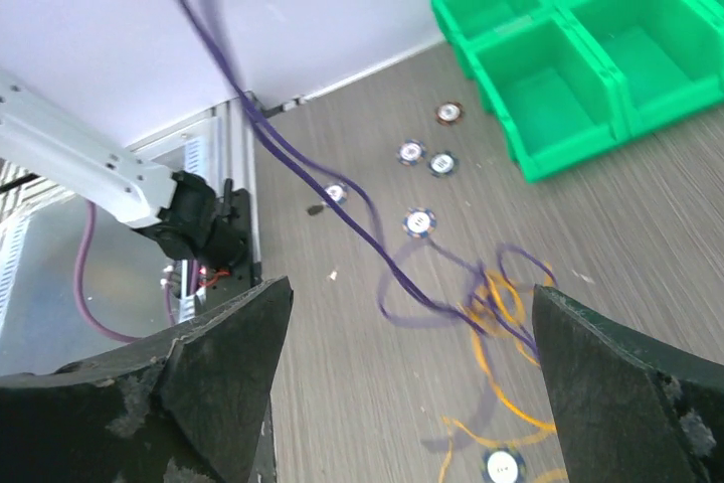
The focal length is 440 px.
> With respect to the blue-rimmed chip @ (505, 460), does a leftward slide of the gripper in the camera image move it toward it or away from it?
Away from it.
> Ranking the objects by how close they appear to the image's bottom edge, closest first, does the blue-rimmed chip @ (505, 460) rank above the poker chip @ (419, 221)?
Yes.
